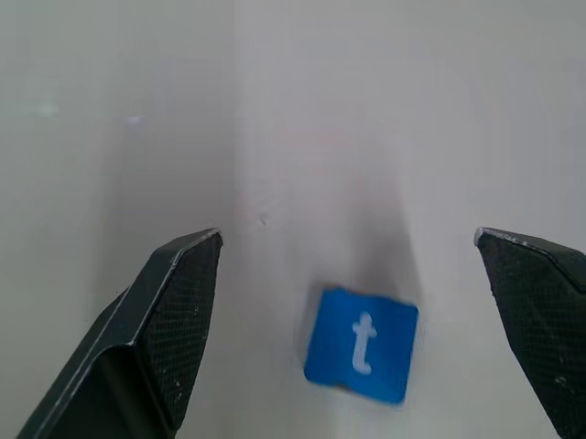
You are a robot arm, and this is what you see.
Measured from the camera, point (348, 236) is 13.0 cm away.
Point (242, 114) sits 14.8 cm from the camera.
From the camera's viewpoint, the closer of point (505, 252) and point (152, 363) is point (152, 363).
